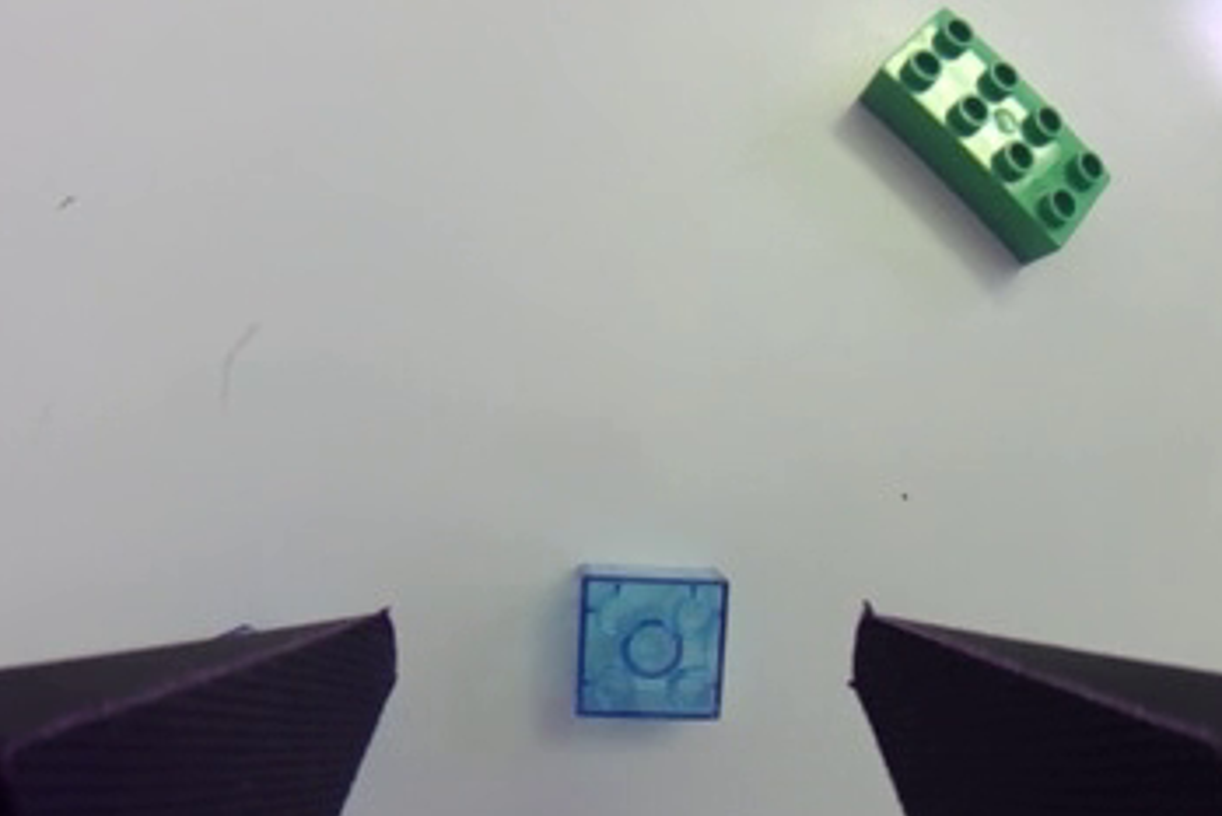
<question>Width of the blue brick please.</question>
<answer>Approx. 3.0 cm</answer>
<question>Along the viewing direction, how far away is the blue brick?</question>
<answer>Approx. 16.2 cm</answer>
